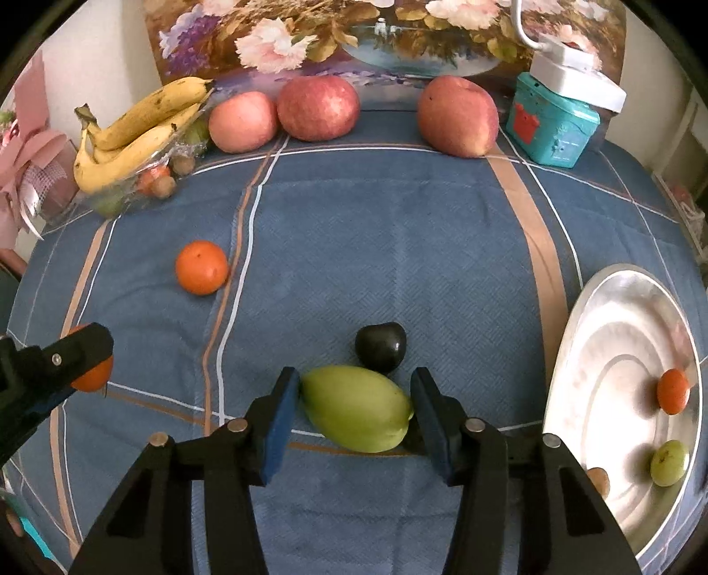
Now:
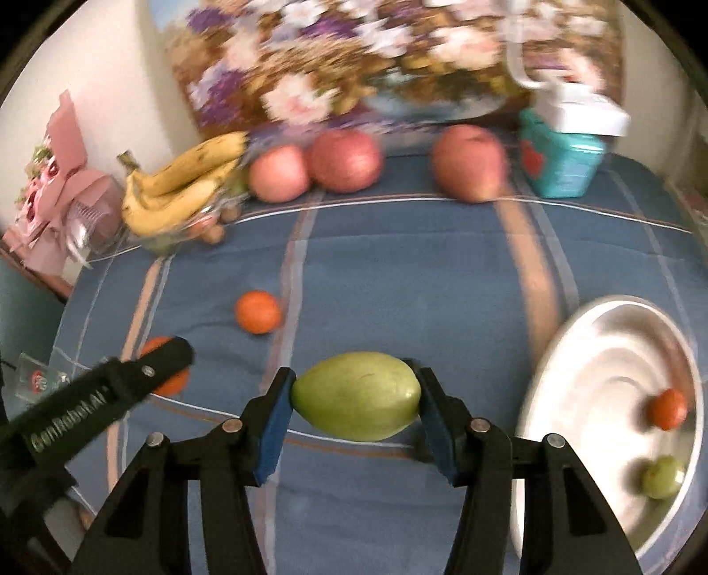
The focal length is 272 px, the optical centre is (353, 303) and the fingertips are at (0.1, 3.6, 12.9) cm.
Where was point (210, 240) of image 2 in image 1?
[159, 193]
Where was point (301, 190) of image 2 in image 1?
[266, 137]
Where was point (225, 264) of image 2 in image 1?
[172, 218]
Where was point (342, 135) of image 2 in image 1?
[316, 78]
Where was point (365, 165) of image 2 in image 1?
[340, 110]
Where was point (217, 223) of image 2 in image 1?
[168, 173]
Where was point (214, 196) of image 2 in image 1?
[167, 141]
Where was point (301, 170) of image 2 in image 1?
[268, 116]
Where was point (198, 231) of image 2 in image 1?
[145, 181]
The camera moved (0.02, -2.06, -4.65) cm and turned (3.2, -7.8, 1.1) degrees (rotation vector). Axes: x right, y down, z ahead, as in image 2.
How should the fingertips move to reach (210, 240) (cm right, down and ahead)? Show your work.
Same point in image 1: (159, 193)
Lens distortion: too large to triangulate
Depth ≈ 28.1 cm
Right of the camera ≈ -16.7 cm
Down from the camera ≈ -7.4 cm
Offset = (right, down, depth) - fingertips = (-16.7, -7.4, 28.1) - (0.1, 3.6, 12.9) = (-16.8, -11.0, 15.2) cm
Between the fingers? no
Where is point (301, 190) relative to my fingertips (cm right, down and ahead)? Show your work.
Same point in image 1: (266, 137)
Lens distortion: too large to triangulate
Depth ≈ 28.8 cm
Right of the camera ≈ -5.9 cm
Down from the camera ≈ -12.9 cm
Offset = (right, down, depth) - fingertips = (-5.9, -12.9, 28.8) - (0.1, 3.6, 12.9) = (-6.0, -16.5, 15.9) cm
Between the fingers? no
